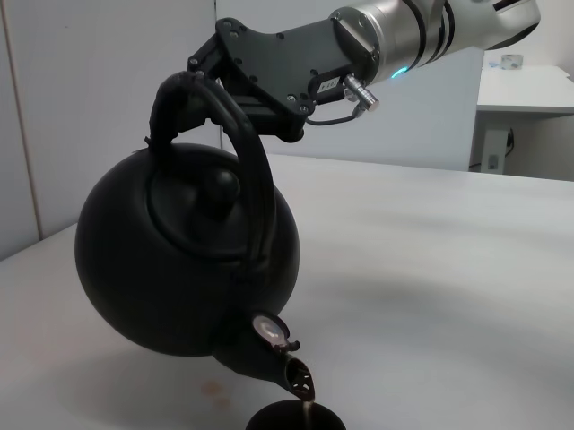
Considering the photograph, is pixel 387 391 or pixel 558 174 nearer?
pixel 387 391

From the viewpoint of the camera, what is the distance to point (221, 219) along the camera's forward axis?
279 millimetres

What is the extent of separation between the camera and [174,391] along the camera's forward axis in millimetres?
350

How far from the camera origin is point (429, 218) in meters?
0.626

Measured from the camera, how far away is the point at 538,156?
5.867 feet

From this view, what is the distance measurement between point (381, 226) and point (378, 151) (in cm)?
26.0

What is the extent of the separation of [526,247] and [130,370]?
1.293 ft

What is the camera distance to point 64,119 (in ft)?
1.925

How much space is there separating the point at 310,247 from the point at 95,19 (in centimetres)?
34.6

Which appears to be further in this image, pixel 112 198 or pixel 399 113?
pixel 399 113

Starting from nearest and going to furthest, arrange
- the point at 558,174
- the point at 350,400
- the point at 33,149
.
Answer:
the point at 350,400 < the point at 33,149 < the point at 558,174

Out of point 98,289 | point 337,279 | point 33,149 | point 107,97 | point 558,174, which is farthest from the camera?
point 558,174

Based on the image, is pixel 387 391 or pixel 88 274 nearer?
pixel 88 274

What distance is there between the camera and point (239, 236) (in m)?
0.278

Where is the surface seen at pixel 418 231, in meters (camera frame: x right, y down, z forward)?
(0.148, 0.016, 0.589)

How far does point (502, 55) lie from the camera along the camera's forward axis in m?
2.469

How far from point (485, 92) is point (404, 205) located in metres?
1.347

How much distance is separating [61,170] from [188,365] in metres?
0.319

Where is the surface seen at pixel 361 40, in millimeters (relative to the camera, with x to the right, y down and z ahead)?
(49, -108, 335)

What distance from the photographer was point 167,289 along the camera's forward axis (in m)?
0.266

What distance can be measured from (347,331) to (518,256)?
0.219m

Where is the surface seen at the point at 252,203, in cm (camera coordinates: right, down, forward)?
(-1.3, -0.6, 25.0)

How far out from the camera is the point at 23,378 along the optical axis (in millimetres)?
363
